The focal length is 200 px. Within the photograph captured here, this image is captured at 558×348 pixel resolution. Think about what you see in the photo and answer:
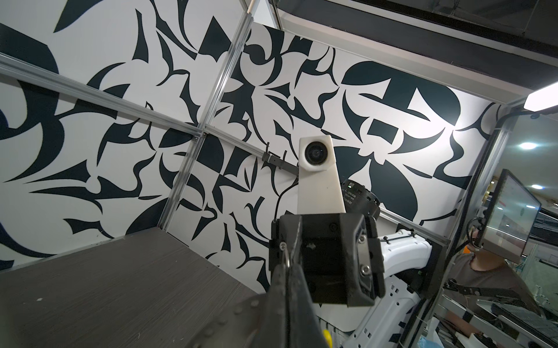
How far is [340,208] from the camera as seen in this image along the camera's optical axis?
0.20 m

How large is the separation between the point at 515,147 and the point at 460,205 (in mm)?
232

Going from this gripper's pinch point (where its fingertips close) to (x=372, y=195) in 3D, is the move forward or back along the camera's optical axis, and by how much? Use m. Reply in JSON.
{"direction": "forward", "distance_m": 0.165}

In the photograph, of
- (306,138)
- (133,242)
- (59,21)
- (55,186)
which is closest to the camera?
(306,138)

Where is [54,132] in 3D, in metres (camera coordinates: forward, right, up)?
(0.441, -0.525, 0.072)

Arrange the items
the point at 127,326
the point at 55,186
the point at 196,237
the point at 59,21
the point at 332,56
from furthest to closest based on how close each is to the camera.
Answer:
the point at 196,237, the point at 332,56, the point at 55,186, the point at 127,326, the point at 59,21

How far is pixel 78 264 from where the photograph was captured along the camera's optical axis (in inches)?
20.28

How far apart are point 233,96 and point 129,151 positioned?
1.427ft

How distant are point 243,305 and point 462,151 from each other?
34.12 inches

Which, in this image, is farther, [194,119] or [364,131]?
[194,119]

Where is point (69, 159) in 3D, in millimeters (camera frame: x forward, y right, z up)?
(485, -541, 15)

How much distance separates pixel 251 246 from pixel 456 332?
3.862 ft

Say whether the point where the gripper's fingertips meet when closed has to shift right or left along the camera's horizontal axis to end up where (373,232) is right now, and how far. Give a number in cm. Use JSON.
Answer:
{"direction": "right", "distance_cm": 8.0}

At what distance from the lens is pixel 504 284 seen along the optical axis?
1.03 m

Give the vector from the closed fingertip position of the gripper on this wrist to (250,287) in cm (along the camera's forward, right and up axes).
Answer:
(69.8, -14.3, -41.2)

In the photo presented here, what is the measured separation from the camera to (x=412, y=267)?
1.243 ft

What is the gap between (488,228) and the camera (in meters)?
0.52

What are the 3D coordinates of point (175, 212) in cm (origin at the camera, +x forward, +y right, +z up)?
(87.5, -49.9, -19.5)

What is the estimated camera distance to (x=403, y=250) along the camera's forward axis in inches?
13.83

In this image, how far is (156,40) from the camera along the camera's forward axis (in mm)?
560

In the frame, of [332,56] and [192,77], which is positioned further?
[332,56]

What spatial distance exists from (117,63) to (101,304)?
546 millimetres

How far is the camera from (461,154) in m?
0.68

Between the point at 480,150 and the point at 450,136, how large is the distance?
10.0 centimetres

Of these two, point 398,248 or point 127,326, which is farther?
point 127,326

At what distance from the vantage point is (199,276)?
2.175 feet

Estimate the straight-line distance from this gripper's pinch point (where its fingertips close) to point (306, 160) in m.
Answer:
0.11
